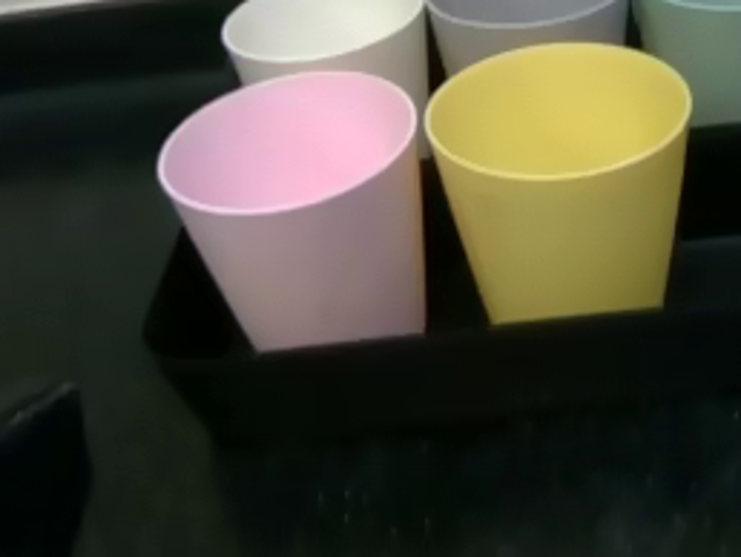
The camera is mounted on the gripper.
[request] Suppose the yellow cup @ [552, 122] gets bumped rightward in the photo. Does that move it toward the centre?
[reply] no
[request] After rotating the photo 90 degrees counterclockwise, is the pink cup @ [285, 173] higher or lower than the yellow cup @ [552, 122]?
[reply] lower
